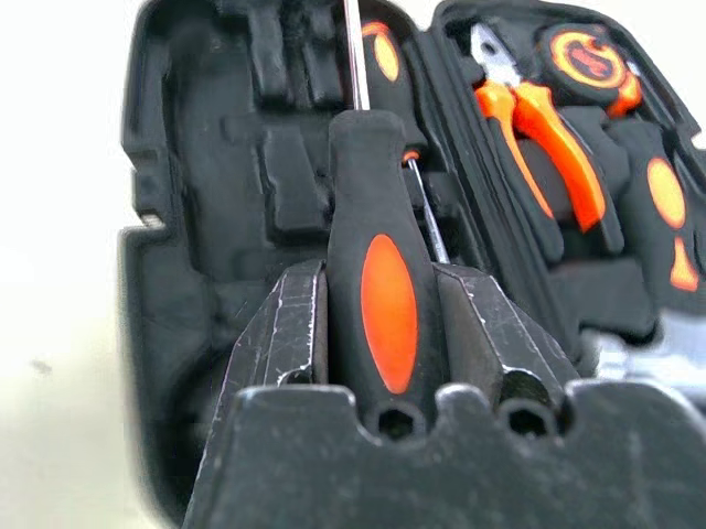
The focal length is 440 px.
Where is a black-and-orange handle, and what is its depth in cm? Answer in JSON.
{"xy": [386, 325], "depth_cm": 8.1}
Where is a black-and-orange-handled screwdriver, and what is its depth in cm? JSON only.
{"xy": [391, 90], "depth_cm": 20.9}
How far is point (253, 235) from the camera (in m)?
0.181
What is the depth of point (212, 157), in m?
0.195
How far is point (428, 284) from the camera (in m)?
0.088
